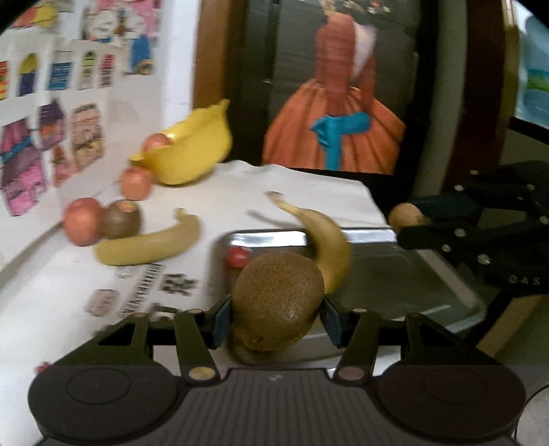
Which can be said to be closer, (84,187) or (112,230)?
(112,230)

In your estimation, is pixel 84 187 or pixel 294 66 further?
pixel 294 66

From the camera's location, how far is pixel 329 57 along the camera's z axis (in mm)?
710

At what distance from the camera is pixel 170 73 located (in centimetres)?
50.0

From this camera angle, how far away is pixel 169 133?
1.661 feet

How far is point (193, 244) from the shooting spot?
300mm

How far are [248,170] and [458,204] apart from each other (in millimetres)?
484

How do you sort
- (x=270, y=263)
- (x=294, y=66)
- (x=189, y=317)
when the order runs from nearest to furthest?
1. (x=189, y=317)
2. (x=270, y=263)
3. (x=294, y=66)

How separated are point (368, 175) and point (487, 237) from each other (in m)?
0.98

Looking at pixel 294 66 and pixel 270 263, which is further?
pixel 294 66

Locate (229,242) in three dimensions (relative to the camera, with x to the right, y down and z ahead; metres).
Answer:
(-0.057, 0.005, 0.307)

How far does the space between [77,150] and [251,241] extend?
0.981 ft

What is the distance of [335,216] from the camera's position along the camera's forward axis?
0.42 meters

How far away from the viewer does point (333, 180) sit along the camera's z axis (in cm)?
57.9

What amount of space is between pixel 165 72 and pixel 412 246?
25.38 inches

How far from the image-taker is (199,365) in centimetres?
6.2

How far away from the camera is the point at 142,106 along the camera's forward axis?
0.43m

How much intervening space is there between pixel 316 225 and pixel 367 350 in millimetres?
242

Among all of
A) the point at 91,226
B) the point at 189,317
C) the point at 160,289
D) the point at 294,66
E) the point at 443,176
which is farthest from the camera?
the point at 443,176

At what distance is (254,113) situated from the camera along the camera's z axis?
77.8 cm

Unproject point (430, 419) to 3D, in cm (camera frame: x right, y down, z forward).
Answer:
(3.2, 3.7, 3.5)

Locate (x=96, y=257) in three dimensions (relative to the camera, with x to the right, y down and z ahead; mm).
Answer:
(-212, 23, 246)

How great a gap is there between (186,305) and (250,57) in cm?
78.1
